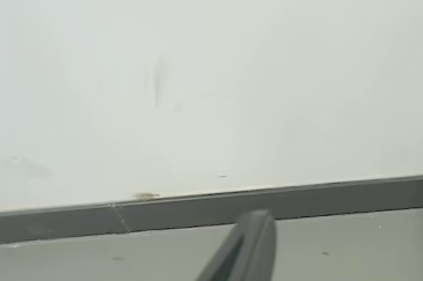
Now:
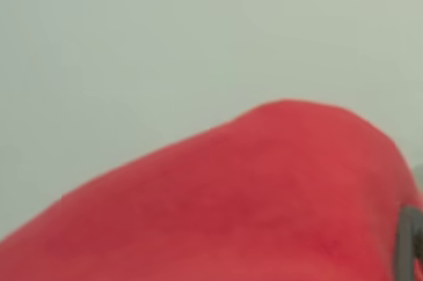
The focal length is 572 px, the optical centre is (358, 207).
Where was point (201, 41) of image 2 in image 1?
out of view
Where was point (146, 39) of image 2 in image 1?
out of view
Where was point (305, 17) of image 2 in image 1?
out of view
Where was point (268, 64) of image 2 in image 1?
out of view
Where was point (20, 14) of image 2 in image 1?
out of view
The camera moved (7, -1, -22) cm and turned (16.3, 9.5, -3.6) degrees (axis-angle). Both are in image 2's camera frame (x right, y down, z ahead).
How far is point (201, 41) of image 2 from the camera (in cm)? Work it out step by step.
In image 1: out of view, so can't triangulate
Estimated depth ~ 57.8 cm
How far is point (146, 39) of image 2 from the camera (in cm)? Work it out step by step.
In image 1: out of view, so can't triangulate
Estimated depth ~ 57.2 cm
